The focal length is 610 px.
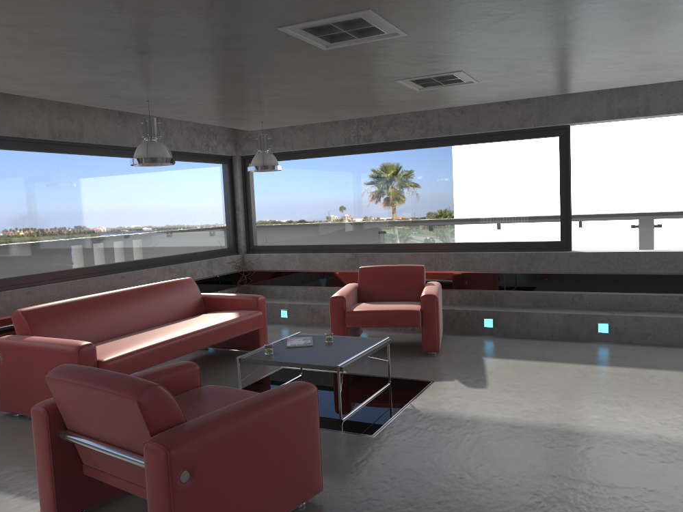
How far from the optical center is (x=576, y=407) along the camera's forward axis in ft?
15.4

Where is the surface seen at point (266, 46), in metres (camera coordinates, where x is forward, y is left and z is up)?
(3.74, 0.46, 1.30)

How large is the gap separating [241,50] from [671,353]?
16.7ft

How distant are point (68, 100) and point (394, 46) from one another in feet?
9.74

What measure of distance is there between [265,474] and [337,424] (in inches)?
63.3

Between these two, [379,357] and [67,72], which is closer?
[67,72]

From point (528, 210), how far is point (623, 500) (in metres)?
4.74

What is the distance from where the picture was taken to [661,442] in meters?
3.96

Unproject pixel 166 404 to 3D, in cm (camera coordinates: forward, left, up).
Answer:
(275, 80, -68)

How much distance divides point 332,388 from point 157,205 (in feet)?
12.4

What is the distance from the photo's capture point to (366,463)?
12.6 ft

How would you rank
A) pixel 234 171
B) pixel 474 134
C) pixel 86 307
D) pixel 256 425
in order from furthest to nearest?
pixel 234 171 > pixel 474 134 > pixel 86 307 > pixel 256 425

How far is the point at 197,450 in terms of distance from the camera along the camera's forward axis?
2658 mm

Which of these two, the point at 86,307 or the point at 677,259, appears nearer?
the point at 86,307

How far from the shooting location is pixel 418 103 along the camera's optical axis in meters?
6.19

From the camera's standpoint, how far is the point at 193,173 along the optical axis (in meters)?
8.48

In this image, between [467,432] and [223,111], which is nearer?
[467,432]

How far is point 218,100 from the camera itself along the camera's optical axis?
5475 millimetres

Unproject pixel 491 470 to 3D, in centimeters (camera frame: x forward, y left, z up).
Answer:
(367, -91, -130)

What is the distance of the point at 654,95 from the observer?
6.62 m

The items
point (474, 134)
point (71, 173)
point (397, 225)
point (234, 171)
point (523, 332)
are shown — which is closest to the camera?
point (71, 173)

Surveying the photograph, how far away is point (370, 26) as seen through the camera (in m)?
3.43

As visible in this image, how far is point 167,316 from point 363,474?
3.53 meters
